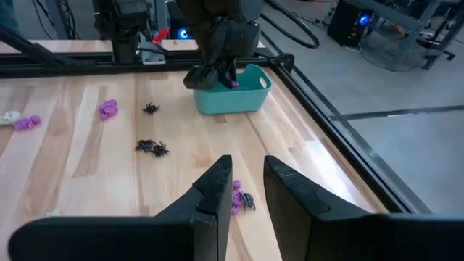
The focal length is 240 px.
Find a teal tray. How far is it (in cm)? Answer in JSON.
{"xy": [218, 101], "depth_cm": 43.7}
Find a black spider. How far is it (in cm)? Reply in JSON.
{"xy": [150, 109], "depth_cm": 45.0}
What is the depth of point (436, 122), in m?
2.112
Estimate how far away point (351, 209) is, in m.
0.062
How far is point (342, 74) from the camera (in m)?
2.592
